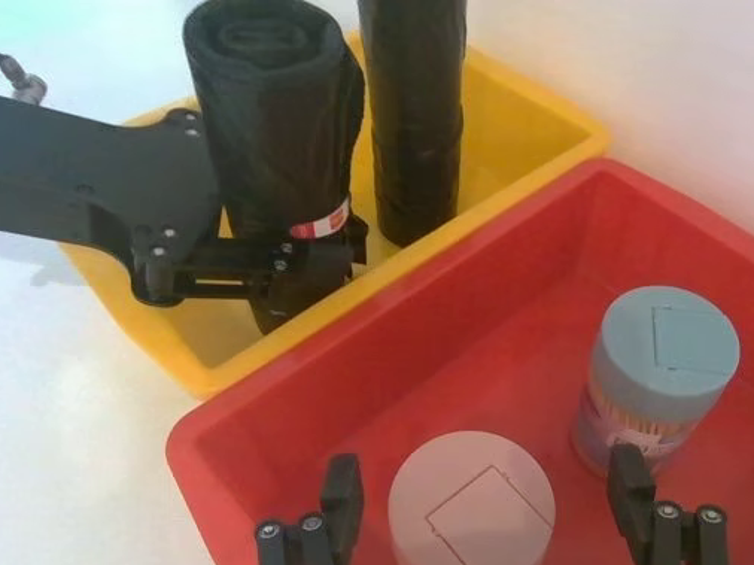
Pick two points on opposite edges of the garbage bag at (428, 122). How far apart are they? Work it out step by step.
Actual size ≈ 4.4 cm
Edge pixels: (373, 122), (462, 122)
Size in the image = 462 − 373 = 89 px
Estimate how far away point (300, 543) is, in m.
0.14
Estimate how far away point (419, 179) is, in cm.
30.4
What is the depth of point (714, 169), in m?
0.31
